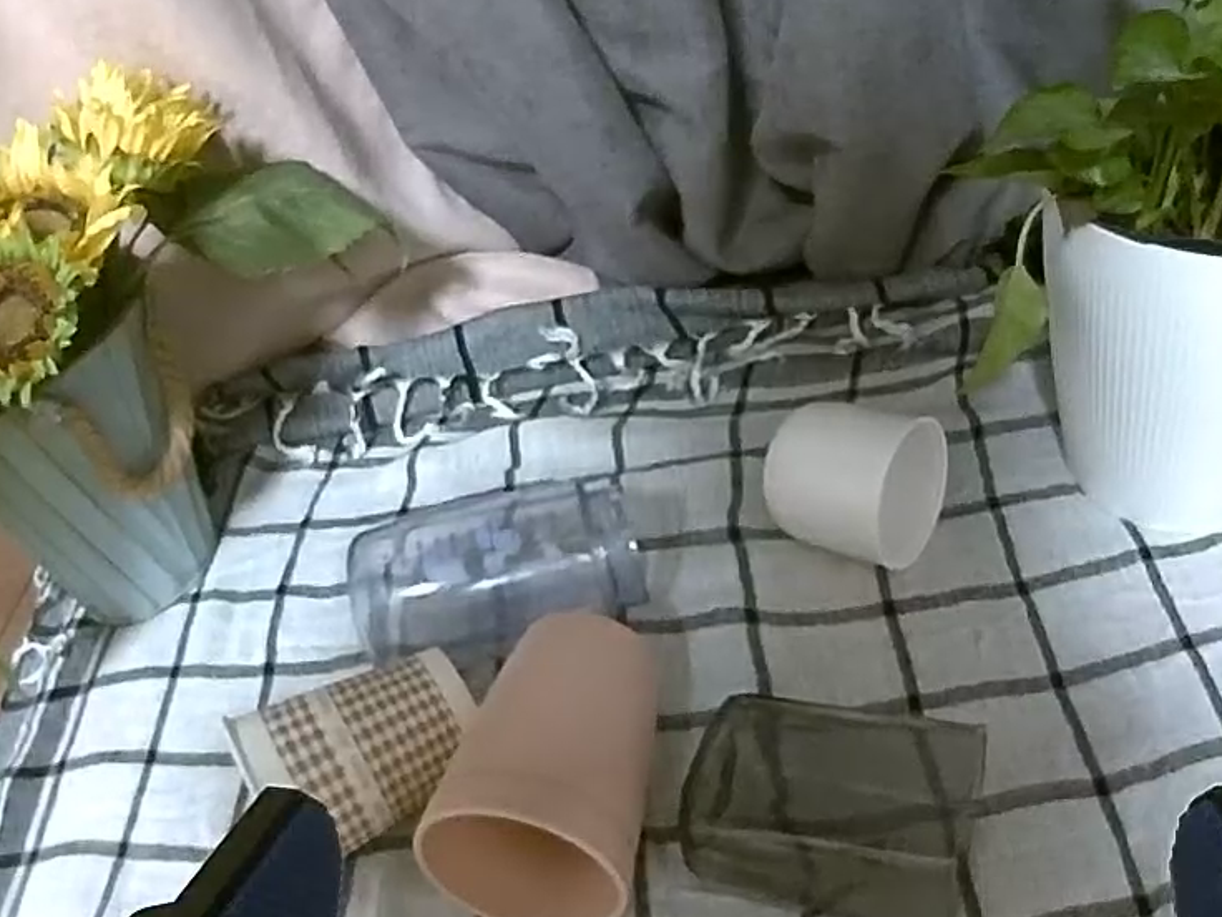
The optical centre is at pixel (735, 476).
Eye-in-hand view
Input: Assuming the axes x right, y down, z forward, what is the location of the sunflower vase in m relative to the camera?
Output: (-0.325, 0.004, 0.437)
